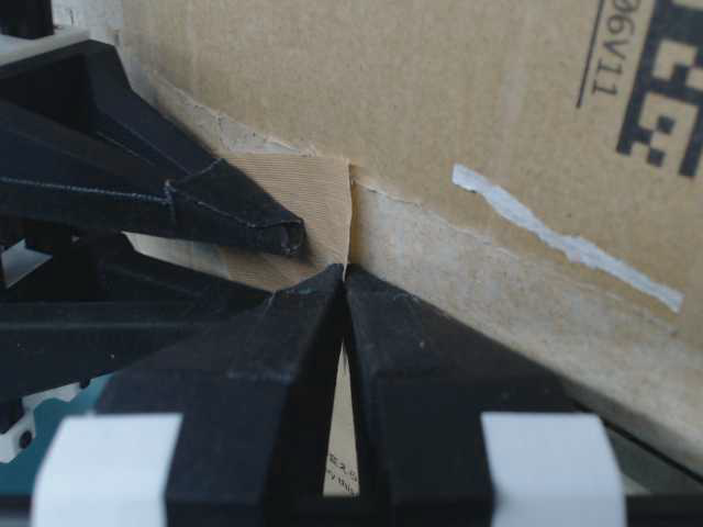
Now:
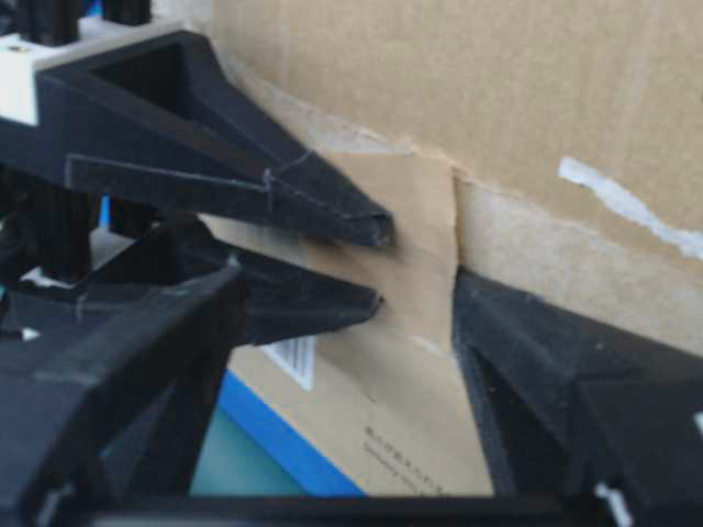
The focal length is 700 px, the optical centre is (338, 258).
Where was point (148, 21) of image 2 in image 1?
[51, 33]
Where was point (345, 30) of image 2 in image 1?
[247, 37]
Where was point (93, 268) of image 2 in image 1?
[6, 286]
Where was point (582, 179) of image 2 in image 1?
[473, 186]
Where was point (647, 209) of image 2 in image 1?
[533, 215]
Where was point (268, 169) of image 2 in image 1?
[169, 181]
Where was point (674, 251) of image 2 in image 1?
[561, 257]
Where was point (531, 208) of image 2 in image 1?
[429, 214]
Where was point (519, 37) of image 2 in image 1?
[406, 45]
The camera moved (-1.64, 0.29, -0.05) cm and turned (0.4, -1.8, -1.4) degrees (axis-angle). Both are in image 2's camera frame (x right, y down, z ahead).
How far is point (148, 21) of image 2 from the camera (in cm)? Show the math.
Same point in image 1: (51, 33)
Lens distortion: small
Corrected for the turn = (51, 33) rotated by (-0.4, 1.8, 1.4) degrees = (82, 34)
Parallax in x = 82 − 148 = -66 px
Pixels from centre = 82 − 338 = -256 px
Depth = (focal length × move right − pixels from centre × move ahead) / parallax = (700 × (-1.64) − (-256) × (-0.05)) / (-66) = (-1148 − 12.8) / (-66) = -1160.8 / (-66) = 17.6 cm
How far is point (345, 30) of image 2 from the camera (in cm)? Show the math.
Same point in image 1: (247, 37)
Lens distortion: small
Corrected for the turn = (247, 37) rotated by (-0.4, 1.8, 1.4) degrees = (275, 41)
Parallax in x = 275 − 345 = -70 px
Pixels from centre = 275 − 338 = -63 px
Depth = (focal length × move right − pixels from centre × move ahead) / parallax = (700 × (-1.64) − (-63) × (-0.05)) / (-70) = (-1148 − 3.15) / (-70) = -1151.15 / (-70) = 16.4 cm
